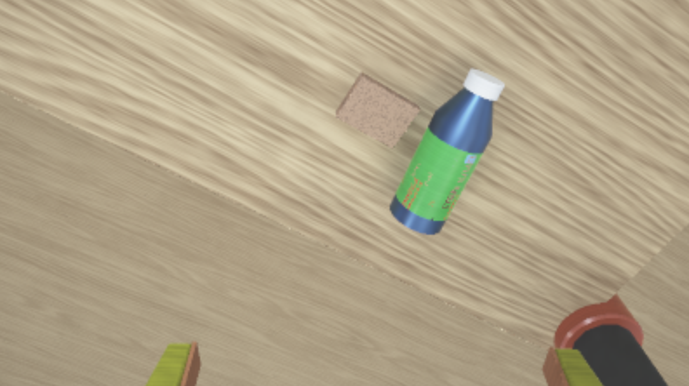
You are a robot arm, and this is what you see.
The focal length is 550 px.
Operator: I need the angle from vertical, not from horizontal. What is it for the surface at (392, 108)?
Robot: 89 deg.
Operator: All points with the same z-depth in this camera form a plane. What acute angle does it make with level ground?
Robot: 30 deg.
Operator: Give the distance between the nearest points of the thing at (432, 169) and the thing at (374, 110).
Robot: 0.5 inches.
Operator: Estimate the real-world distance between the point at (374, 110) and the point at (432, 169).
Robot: 2.7 inches.
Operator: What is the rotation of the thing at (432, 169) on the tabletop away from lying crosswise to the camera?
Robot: 69 deg.
